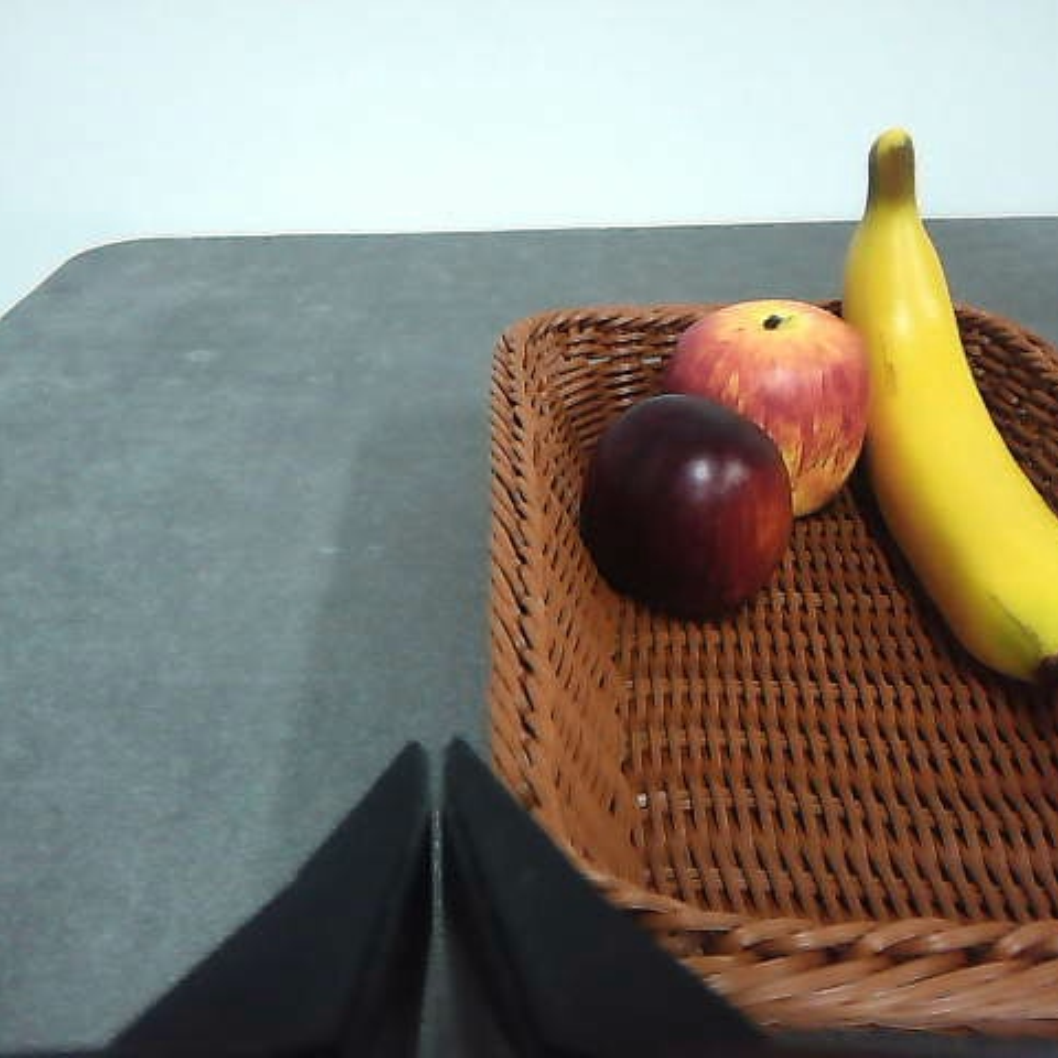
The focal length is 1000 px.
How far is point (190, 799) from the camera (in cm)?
27.0
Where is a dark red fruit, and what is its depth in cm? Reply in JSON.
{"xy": [686, 503], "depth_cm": 28.6}
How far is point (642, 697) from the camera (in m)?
0.28
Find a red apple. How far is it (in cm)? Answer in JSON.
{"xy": [785, 391], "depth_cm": 32.1}
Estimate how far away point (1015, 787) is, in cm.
25.4
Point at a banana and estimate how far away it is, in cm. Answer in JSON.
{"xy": [962, 452], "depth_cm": 31.5}
